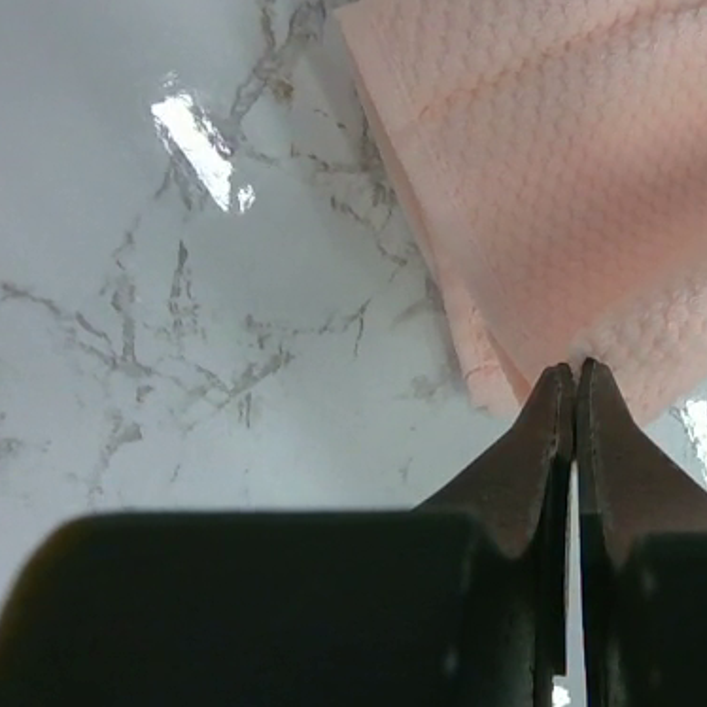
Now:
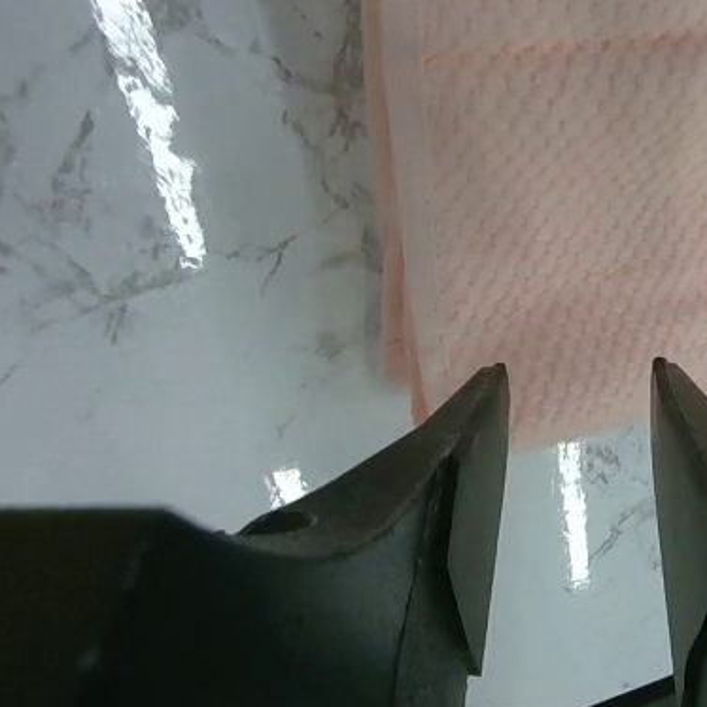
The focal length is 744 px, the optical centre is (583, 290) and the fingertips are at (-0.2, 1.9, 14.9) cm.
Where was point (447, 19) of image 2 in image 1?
[422, 73]
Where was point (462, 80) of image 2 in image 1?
[454, 120]
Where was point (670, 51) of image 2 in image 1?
[627, 30]
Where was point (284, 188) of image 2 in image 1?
[349, 261]
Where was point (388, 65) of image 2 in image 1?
[390, 129]
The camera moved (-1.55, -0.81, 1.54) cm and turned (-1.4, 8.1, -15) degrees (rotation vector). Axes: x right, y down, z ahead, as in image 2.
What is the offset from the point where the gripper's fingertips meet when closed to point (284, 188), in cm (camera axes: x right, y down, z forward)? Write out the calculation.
Match in image 1: (349, 261)
Lens distortion: small
With the camera's turn undone = (349, 261) rotated by (1.4, -8.1, 15) degrees = (247, 163)
Disparity in x = 247 - 284 = -37 px
Pixels from centre = 247 - 583 = -336 px
Depth = (focal length * move right - pixels from centre * move ahead) / disparity = (744 * (-1.55) - (-336) * 1.54) / (-37) = (-1153.2 - (-517.44)) / (-37) = -635.76 / (-37) = 17.2 cm
Right of the camera = (x - centre x) * depth / focal length = (284 - 583) * 17.2 / 744 = -6.9 cm
Down from the camera = (y - centre y) * depth / focal length = (188 - 290) * 17.2 / 744 = -2.4 cm
From the fingertips = (right, down, depth) - fingertips = (-6.9, -2.4, 17.2) - (-0.2, 1.9, 14.9) = (-6.7, -4.3, 2.3) cm
Would closing now pinch that exact spot? no
